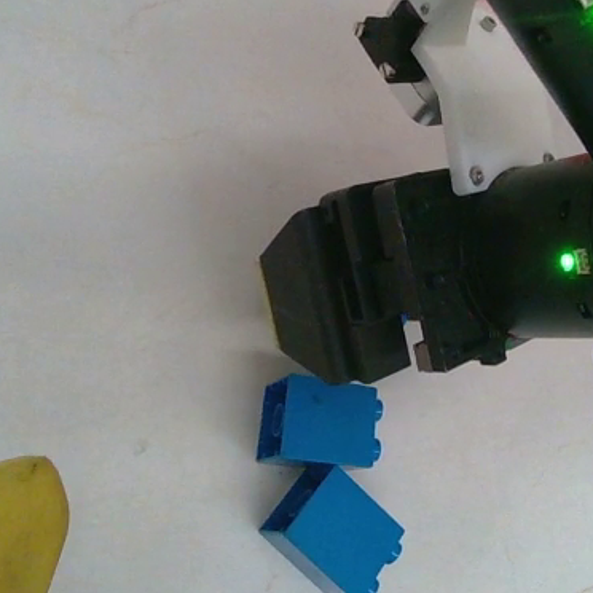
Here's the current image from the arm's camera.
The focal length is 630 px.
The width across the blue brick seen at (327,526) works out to 2 inches.
